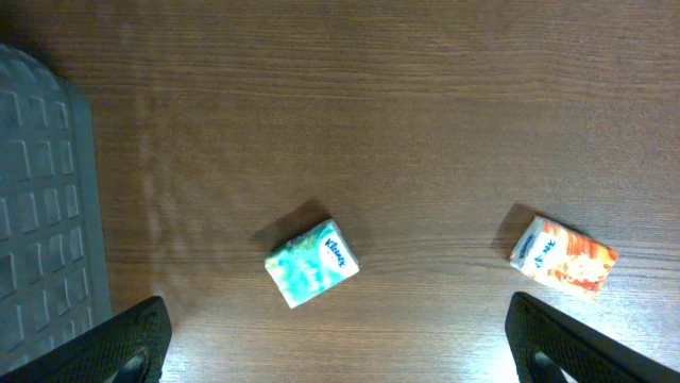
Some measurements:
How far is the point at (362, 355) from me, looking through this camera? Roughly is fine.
36 centimetres.
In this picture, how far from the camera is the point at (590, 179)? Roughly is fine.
32 centimetres.
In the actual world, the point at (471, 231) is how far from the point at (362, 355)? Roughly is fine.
17 centimetres.
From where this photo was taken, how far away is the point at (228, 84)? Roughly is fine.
32 centimetres.
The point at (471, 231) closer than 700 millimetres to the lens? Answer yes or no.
Yes.
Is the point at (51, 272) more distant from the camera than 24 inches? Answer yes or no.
No.
